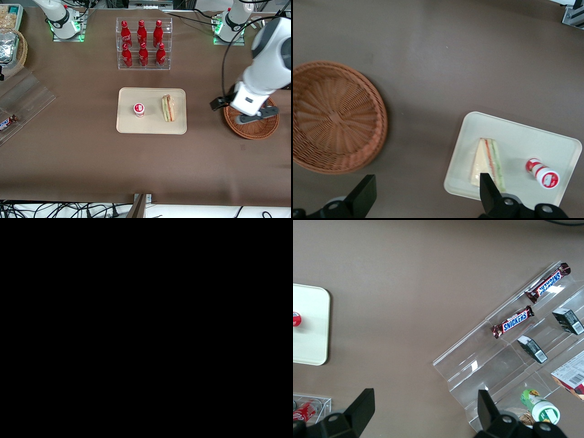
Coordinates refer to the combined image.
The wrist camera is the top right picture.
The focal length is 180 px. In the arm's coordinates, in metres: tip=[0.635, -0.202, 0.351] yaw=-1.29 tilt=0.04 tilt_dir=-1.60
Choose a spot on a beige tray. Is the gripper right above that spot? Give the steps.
Beige tray: pixel (520, 140)
Spot straight below the gripper: (430, 108)
Gap right in the picture ~ 0.268 m
Gap up in the picture ~ -0.102 m
Picture right, in the arm's axes = (cos(yaw), sin(yaw)) = (cos(-1.29), sin(-1.29)) = (0.277, -0.961)
Picture up, in the arm's axes = (-sin(yaw), cos(yaw)) = (0.961, 0.277)
Move = gap right * picture right + gap up * picture up = 0.268 * (0.277, -0.961) + (-0.102) * (0.961, 0.277) = (-0.024, -0.286) m
Goal = tip + move = (0.635, -0.202) + (-0.024, -0.286) = (0.611, -0.488) m
Length of the move = sqrt((-0.024)**2 + (-0.286)**2) = 0.287 m
Lined up (within 0.02 m)? 0.287 >= 0.02, so no
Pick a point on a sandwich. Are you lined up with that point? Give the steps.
Sandwich: pixel (487, 159)
Spot straight below the gripper: (430, 108)
Gap right in the picture ~ 0.165 m
Gap up in the picture ~ -0.152 m
Picture right, in the arm's axes = (cos(yaw), sin(yaw)) = (cos(-1.29), sin(-1.29)) = (0.277, -0.961)
Picture up, in the arm's axes = (-sin(yaw), cos(yaw)) = (0.961, 0.277)
Move = gap right * picture right + gap up * picture up = 0.165 * (0.277, -0.961) + (-0.152) * (0.961, 0.277) = (-0.100, -0.201) m
Goal = tip + move = (0.635, -0.202) + (-0.100, -0.201) = (0.535, -0.403) m
Length of the move = sqrt((-0.100)**2 + (-0.201)**2) = 0.225 m
Lined up (within 0.02 m)? 0.225 >= 0.02, so no
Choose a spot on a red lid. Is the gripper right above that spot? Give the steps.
Red lid: pixel (542, 172)
Spot straight below the gripper: (430, 108)
Gap right in the picture ~ 0.285 m
Gap up in the picture ~ -0.156 m
Picture right, in the arm's axes = (cos(yaw), sin(yaw)) = (cos(-1.29), sin(-1.29)) = (0.277, -0.961)
Picture up, in the arm's axes = (-sin(yaw), cos(yaw)) = (0.961, 0.277)
Move = gap right * picture right + gap up * picture up = 0.285 * (0.277, -0.961) + (-0.156) * (0.961, 0.277) = (-0.071, -0.317) m
Goal = tip + move = (0.635, -0.202) + (-0.071, -0.317) = (0.564, -0.519) m
Length of the move = sqrt((-0.071)**2 + (-0.317)**2) = 0.325 m
Lined up (within 0.02 m)? 0.325 >= 0.02, so no
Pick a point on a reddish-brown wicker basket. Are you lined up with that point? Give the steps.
Reddish-brown wicker basket: pixel (334, 118)
Spot straight below the gripper: (430, 108)
Gap right in the picture ~ -0.272 m
Gap up in the picture ~ -0.023 m
Picture right, in the arm's axes = (cos(yaw), sin(yaw)) = (cos(-1.29), sin(-1.29)) = (0.277, -0.961)
Picture up, in the arm's axes = (-sin(yaw), cos(yaw)) = (0.961, 0.277)
Move = gap right * picture right + gap up * picture up = -0.272 * (0.277, -0.961) + (-0.023) * (0.961, 0.277) = (-0.097, 0.255) m
Goal = tip + move = (0.635, -0.202) + (-0.097, 0.255) = (0.538, 0.053) m
Length of the move = sqrt((-0.097)**2 + 0.255**2) = 0.273 m
Lined up (within 0.02 m)? 0.273 >= 0.02, so no
